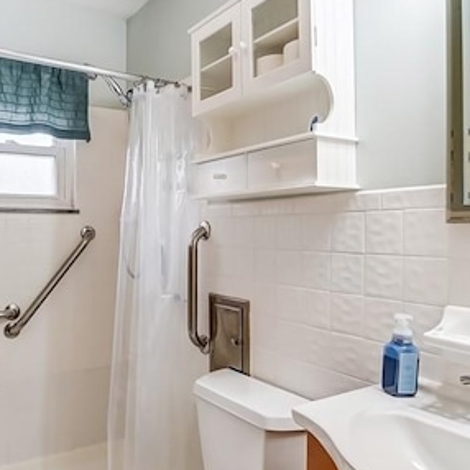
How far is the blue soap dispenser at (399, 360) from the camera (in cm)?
103.0
